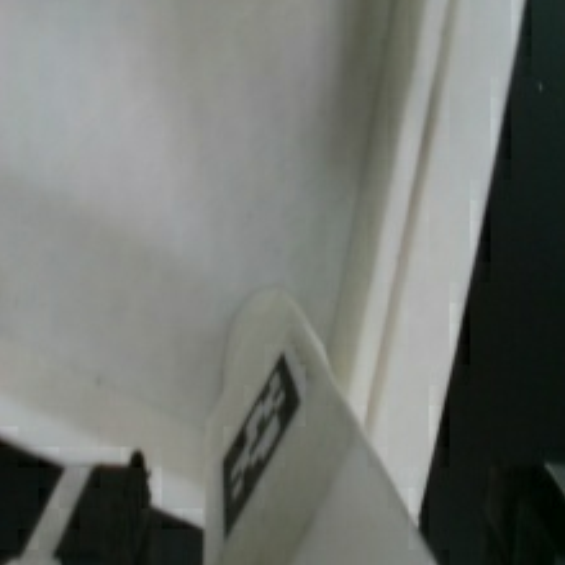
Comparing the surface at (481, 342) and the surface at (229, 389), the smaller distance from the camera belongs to the surface at (229, 389).
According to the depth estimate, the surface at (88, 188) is 131mm from the camera.
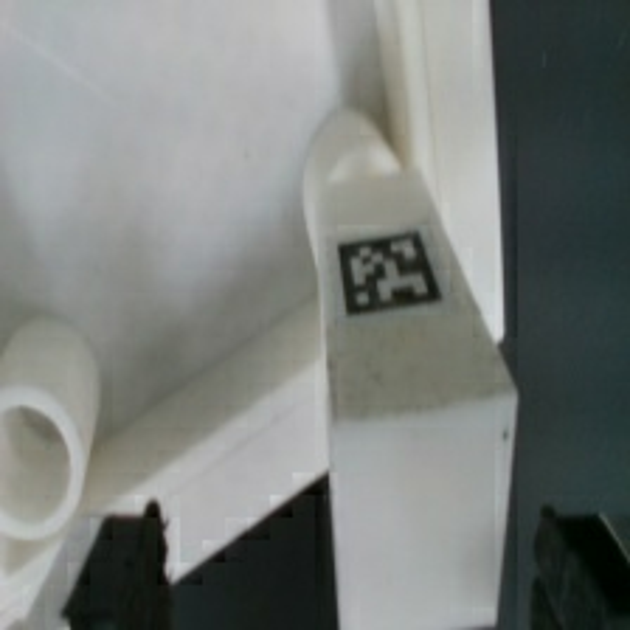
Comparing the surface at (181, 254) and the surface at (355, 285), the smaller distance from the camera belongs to the surface at (355, 285).
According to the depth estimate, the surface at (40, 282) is 156mm from the camera.
